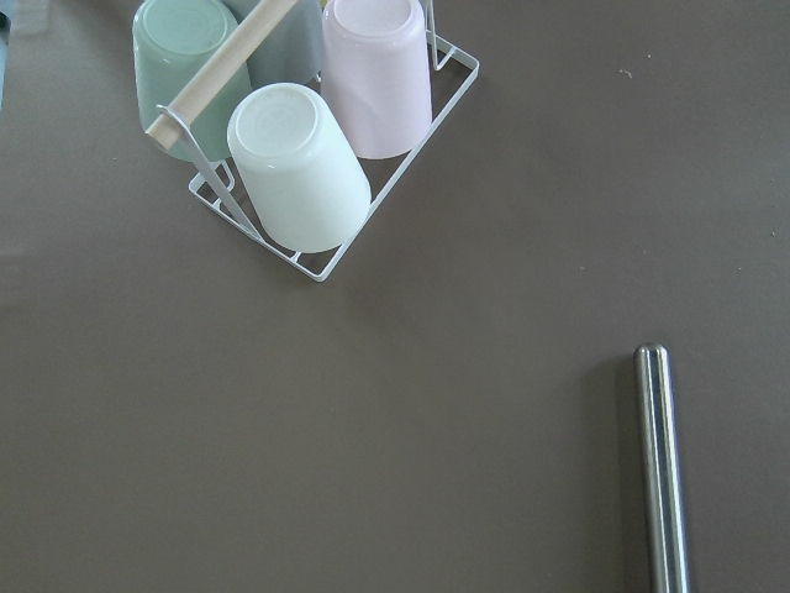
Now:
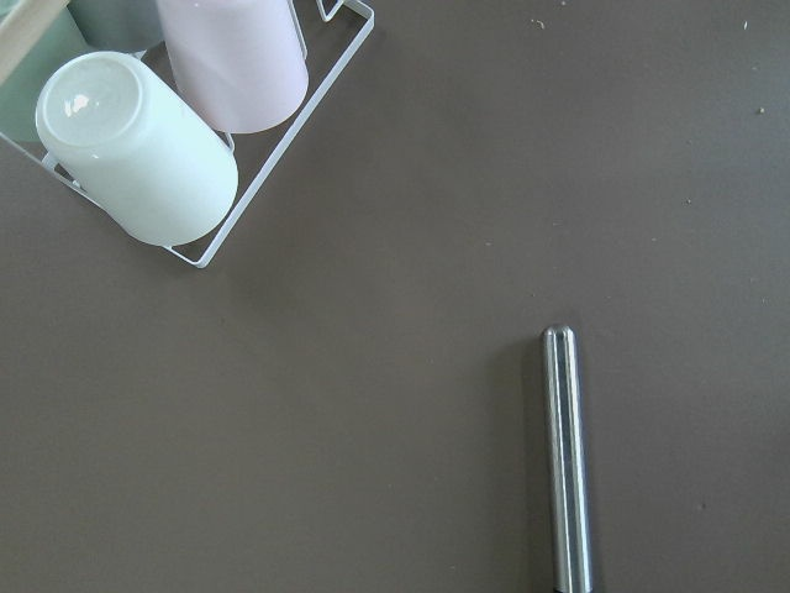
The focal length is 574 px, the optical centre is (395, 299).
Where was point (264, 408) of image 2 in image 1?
[373, 409]
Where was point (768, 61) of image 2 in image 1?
out of view
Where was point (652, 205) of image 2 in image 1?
[738, 236]
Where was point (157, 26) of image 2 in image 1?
[308, 68]
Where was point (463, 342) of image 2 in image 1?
[559, 357]
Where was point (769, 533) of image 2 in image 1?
out of view
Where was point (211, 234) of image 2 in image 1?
[330, 251]
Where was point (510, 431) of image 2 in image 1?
[604, 443]
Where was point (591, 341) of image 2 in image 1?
[682, 362]
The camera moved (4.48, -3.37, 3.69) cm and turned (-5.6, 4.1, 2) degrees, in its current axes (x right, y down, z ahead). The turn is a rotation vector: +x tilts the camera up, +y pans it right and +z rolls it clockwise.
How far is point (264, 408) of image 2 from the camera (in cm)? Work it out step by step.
In image 1: (373, 409)
Lens distortion: small
Without the rotation = (373, 409) rotated by (5.6, -4.1, -2) degrees = (335, 354)
Disparity in x = 335 - 264 = 71 px
Pixels from centre = 335 - 395 = -60 px
Depth = (focal length × move right - pixels from centre × move ahead) / disparity = (574 × 4.48 - (-60) × 3.69) / 71 = (2571.52 - (-221.4)) / 71 = 2792.92 / 71 = 39.3 cm
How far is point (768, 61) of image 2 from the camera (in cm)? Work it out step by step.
In image 1: out of view, so can't triangulate
Depth by eye ≈ 44.9 cm
